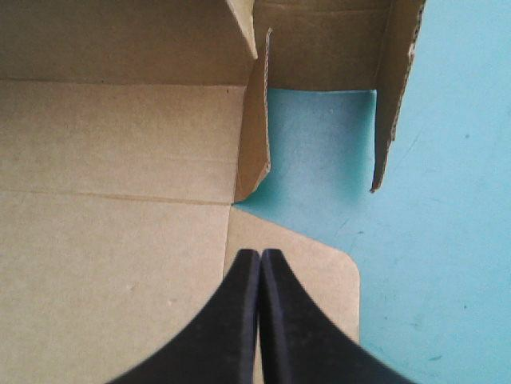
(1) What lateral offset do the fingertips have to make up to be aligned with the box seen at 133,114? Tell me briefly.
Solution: Taken left-right from the claw, the box seen at 133,114 is located 10.4 cm left.
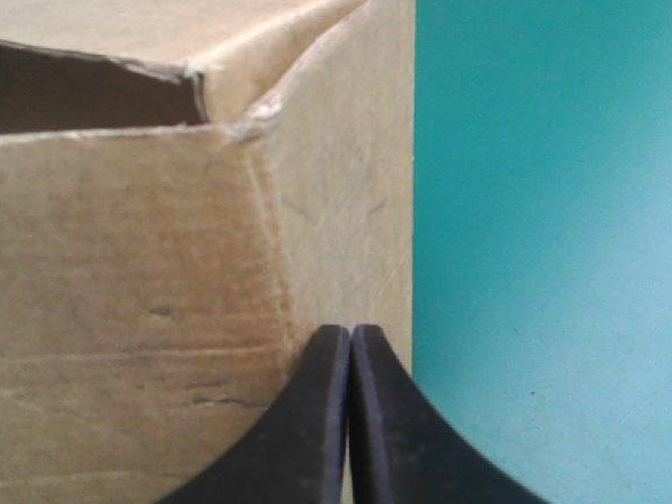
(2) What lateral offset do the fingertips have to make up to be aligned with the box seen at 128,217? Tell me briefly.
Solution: Taken left-right from the claw, the box seen at 128,217 is located 3.5 cm left.
